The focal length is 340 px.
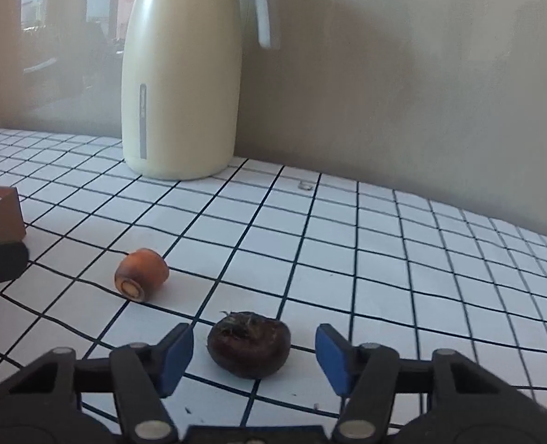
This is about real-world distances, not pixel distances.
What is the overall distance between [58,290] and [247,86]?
1.087 ft

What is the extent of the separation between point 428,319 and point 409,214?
6.61 inches

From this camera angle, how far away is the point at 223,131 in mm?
361

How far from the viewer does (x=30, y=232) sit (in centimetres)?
25.0

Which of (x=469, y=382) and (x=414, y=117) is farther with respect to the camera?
(x=414, y=117)

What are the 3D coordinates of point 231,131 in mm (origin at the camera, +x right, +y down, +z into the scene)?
(-47, -101, 376)

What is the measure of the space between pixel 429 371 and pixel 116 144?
474 mm

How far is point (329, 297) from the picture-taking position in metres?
0.234

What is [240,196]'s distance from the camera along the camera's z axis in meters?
0.347

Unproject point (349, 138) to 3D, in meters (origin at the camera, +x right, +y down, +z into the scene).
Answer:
(0.097, -0.107, 0.424)

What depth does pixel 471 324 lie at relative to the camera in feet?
0.734

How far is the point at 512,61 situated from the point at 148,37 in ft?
1.390

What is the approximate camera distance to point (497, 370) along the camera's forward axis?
0.605ft

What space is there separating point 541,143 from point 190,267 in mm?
462

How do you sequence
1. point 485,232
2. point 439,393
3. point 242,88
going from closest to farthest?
point 439,393 < point 485,232 < point 242,88

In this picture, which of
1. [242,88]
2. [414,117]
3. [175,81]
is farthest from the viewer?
[242,88]

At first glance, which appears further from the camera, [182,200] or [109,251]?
[182,200]

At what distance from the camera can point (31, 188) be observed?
0.317 meters

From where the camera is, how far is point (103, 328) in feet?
0.595

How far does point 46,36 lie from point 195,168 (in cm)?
40.9

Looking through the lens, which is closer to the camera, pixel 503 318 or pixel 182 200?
pixel 503 318

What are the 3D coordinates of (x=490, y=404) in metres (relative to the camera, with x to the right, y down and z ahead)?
(0.048, 0.038, 0.056)

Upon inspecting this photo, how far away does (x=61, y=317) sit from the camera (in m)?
0.181
